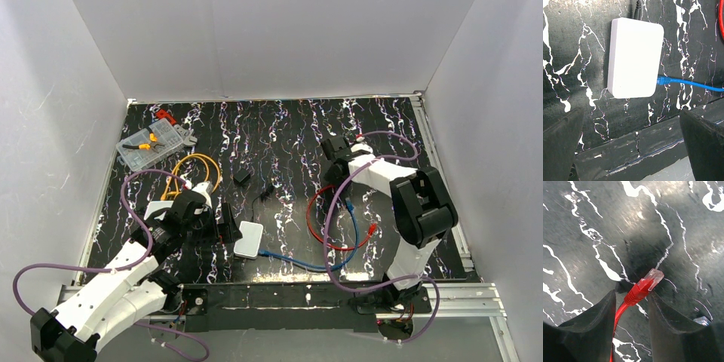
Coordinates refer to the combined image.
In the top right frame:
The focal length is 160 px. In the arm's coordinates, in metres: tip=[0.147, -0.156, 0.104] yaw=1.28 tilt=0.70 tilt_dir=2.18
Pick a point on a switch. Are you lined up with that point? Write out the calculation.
Switch: at (634, 56)
Spot straight below the gripper: (600, 84)
Error right in the picture ~ 0.043 m
Error up in the picture ~ 0.038 m
Picture right, in the arm's axes = (cos(yaw), sin(yaw)) = (cos(1.28), sin(1.28)) = (0.287, 0.958)
Picture up, in the arm's axes = (-sin(yaw), cos(yaw)) = (-0.958, 0.287)
Move = error right * picture right + error up * picture up = 0.043 * (0.287, 0.958) + 0.038 * (-0.958, 0.287) = (-0.024, 0.052) m
Goal = tip + move = (0.147, -0.156) + (-0.024, 0.052) = (0.123, -0.104) m
Distance to move = sqrt((-0.024)**2 + 0.052**2) = 0.057 m
Lined up (within 0.02 m)? 0.057 >= 0.02, so no
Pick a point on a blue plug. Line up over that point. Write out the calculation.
Blue plug: at (662, 80)
Spot straight below the gripper: (600, 84)
Error right in the picture ~ 0.103 m
Error up in the picture ~ -0.007 m (as if seen from straight overhead; perspective puts the point's pixel above the landing spot)
Picture right, in the arm's axes = (cos(yaw), sin(yaw)) = (cos(1.28), sin(1.28)) = (0.287, 0.958)
Picture up, in the arm's axes = (-sin(yaw), cos(yaw)) = (-0.958, 0.287)
Move = error right * picture right + error up * picture up = 0.103 * (0.287, 0.958) + (-0.007) * (-0.958, 0.287) = (0.036, 0.097) m
Goal = tip + move = (0.147, -0.156) + (0.036, 0.097) = (0.183, -0.059) m
Distance to move = sqrt(0.036**2 + 0.097**2) = 0.103 m
Already lined up (within 0.02 m)? 0.103 >= 0.02, so no
